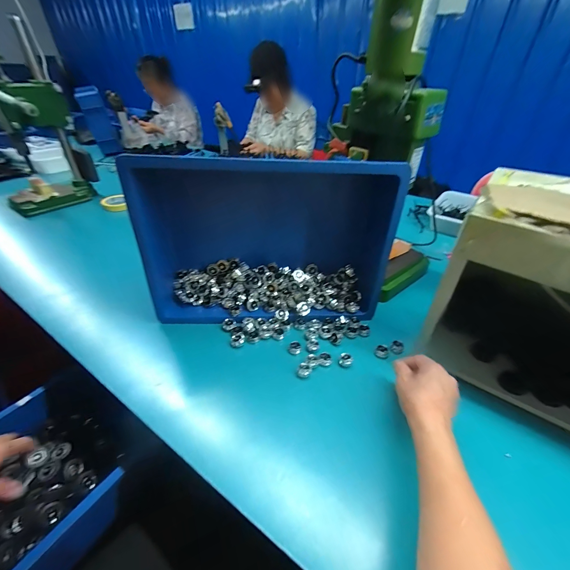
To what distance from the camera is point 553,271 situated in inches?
13.64

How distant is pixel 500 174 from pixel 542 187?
4.70 inches

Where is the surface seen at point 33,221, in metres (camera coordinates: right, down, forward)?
(-1.106, -0.279, 1.226)

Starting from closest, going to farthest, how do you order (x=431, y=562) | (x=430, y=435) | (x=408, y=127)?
(x=431, y=562) → (x=430, y=435) → (x=408, y=127)

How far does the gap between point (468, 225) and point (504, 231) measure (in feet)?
0.132

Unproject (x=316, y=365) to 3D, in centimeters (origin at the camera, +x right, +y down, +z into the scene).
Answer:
(5.5, 14.0, 48.6)

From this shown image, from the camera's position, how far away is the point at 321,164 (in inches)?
17.15

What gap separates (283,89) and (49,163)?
1.582m

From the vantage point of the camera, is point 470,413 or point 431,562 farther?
point 470,413

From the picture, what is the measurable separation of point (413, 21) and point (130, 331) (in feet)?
5.333

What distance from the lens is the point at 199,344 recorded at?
54.46 inches

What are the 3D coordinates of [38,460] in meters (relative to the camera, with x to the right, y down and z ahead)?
(-0.482, 0.342, 0.544)

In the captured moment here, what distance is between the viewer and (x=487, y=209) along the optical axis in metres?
0.364

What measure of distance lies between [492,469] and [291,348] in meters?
0.353

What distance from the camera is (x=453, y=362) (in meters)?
0.505

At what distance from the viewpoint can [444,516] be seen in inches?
9.76

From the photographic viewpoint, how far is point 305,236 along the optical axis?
0.663 meters

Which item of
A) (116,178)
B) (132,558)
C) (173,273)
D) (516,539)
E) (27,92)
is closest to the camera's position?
(516,539)

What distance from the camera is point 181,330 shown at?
1.392 meters

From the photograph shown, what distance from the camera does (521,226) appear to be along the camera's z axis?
34.4 centimetres

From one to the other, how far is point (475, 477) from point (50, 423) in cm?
84.1

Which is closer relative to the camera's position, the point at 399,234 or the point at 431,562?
the point at 431,562
